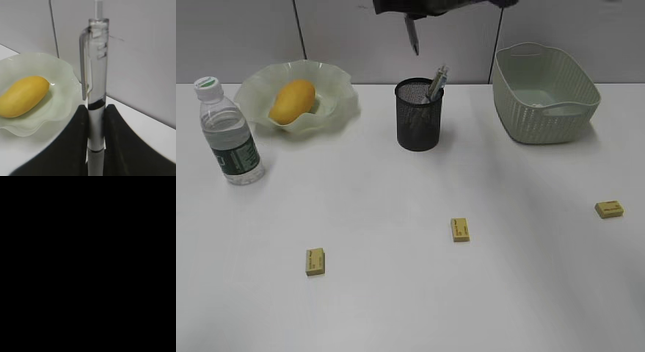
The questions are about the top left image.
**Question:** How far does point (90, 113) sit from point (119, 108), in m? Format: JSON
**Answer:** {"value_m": 0.308}

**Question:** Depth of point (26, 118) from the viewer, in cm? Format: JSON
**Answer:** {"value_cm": 39.6}

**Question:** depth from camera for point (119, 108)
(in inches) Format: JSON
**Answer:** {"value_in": 16.1}

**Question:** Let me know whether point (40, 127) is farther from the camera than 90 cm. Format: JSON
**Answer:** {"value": false}

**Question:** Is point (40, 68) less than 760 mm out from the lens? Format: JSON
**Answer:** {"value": true}

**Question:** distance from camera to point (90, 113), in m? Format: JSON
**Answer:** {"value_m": 0.110}

